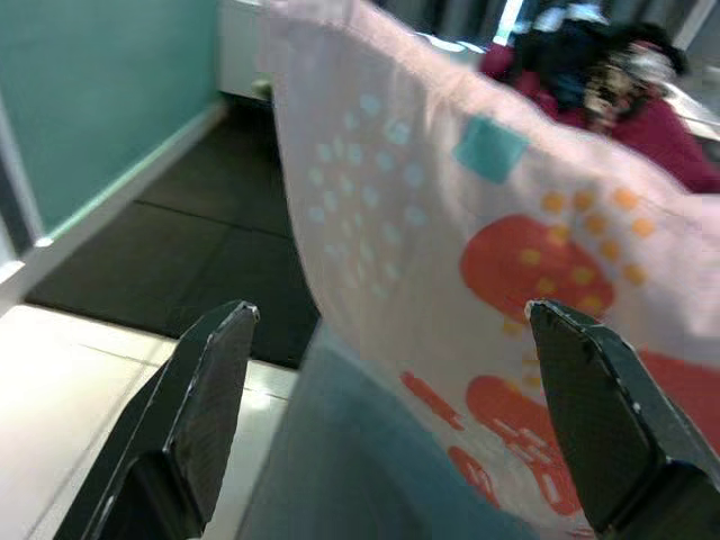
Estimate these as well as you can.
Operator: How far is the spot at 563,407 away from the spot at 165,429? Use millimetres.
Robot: about 73 mm
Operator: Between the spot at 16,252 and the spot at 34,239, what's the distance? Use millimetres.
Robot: about 53 mm
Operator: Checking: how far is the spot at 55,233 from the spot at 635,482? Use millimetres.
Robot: about 1324 mm
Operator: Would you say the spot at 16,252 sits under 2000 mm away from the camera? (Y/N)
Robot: Y
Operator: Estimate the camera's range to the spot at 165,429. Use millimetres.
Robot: about 67 mm
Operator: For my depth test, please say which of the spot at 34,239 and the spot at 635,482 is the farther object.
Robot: the spot at 34,239
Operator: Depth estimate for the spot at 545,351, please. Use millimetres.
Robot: about 100 mm
